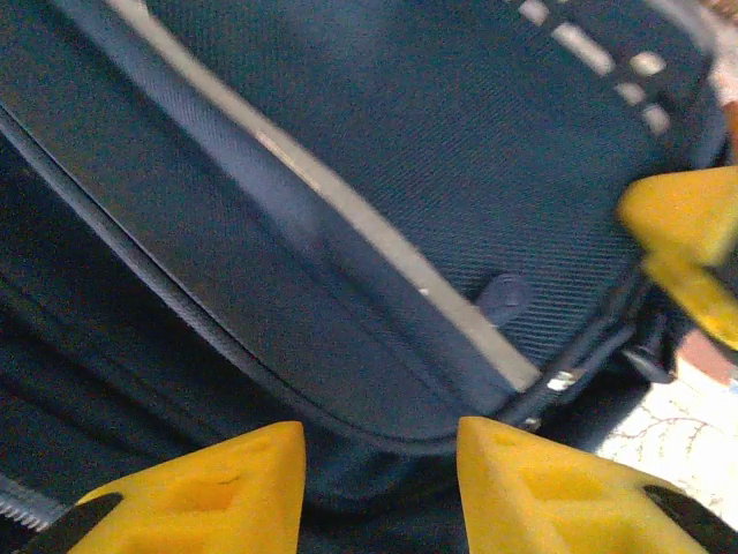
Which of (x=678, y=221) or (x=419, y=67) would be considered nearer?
(x=678, y=221)

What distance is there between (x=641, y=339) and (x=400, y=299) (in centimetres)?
9.4

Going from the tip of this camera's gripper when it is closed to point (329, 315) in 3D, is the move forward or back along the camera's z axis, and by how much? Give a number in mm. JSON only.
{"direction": "forward", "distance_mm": 52}

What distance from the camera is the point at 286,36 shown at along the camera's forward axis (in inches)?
5.98

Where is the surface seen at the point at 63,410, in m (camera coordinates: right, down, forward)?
(-0.105, 0.045, 0.151)

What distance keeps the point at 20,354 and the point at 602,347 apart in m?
0.198

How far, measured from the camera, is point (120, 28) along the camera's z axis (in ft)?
0.438

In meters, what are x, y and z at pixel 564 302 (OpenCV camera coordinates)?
(0.065, 0.009, 0.152)

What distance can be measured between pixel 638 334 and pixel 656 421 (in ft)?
0.615

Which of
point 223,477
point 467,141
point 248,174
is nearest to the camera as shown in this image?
point 223,477

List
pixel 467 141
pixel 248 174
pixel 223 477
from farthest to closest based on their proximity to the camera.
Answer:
1. pixel 467 141
2. pixel 248 174
3. pixel 223 477

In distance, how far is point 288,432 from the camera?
8.4 centimetres

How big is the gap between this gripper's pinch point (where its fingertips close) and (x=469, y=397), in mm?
59

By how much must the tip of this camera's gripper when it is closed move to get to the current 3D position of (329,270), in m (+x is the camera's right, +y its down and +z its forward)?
(-0.016, -0.037, 0.048)

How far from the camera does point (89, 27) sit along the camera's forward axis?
0.441ft

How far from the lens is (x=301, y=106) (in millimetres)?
148

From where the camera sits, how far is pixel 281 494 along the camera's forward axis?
7.5cm

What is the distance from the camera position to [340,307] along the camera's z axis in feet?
0.482

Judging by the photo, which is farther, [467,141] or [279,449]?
[467,141]

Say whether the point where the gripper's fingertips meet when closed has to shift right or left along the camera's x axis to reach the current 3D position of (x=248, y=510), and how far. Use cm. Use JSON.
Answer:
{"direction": "left", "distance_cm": 1.9}

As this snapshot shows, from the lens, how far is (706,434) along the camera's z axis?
0.326 m

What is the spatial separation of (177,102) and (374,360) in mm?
101

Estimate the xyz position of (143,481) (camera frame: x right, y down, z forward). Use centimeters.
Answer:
(-3.5, 3.1, 6.8)

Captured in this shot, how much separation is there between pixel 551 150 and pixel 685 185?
0.046 metres

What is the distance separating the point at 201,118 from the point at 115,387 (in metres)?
0.099

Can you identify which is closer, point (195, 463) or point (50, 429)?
point (195, 463)

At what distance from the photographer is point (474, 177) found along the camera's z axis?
157 millimetres
